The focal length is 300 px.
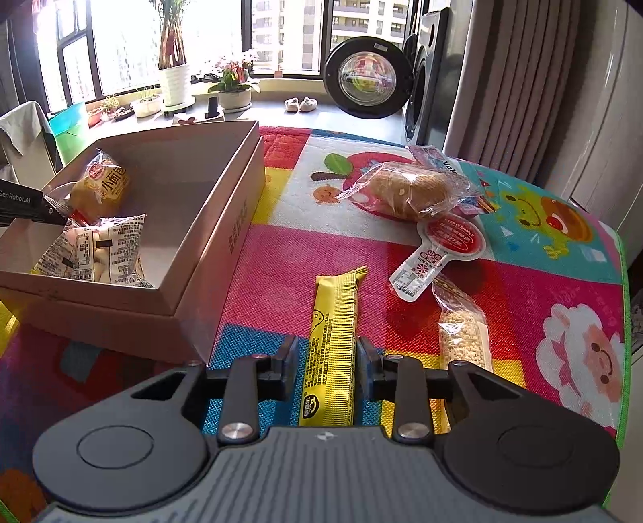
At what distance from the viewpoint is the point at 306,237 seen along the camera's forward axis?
0.766ft

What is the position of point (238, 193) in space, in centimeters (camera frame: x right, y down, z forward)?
(-6.1, -5.5, 19.7)

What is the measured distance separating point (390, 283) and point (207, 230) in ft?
0.383

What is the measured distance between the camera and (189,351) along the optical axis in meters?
0.139

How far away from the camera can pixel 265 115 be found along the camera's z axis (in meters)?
1.866

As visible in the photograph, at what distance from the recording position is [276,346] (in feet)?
0.553

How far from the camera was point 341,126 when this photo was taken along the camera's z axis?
176.3cm

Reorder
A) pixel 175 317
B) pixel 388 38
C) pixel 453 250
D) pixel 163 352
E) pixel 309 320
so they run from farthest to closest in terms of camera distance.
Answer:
pixel 388 38 > pixel 453 250 > pixel 309 320 > pixel 163 352 > pixel 175 317

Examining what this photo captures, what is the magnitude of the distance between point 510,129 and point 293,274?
0.700 metres

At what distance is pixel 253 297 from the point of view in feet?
0.631

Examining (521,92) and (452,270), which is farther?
(521,92)

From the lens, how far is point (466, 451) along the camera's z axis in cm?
4.7

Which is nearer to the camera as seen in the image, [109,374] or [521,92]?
[109,374]

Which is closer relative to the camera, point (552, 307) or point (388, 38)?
point (552, 307)

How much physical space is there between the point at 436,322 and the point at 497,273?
84 millimetres

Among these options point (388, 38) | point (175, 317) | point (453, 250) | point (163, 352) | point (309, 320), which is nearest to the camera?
point (175, 317)

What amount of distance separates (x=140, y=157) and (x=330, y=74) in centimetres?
150.9

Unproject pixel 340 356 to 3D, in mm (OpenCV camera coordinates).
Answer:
(6, 34, 120)

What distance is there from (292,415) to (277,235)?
0.141 metres

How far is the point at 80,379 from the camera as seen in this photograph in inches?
5.34

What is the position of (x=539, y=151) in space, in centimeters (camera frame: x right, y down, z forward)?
(55.0, -31.5, 58.5)

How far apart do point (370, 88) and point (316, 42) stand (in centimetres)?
102.1

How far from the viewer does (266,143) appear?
1.121ft
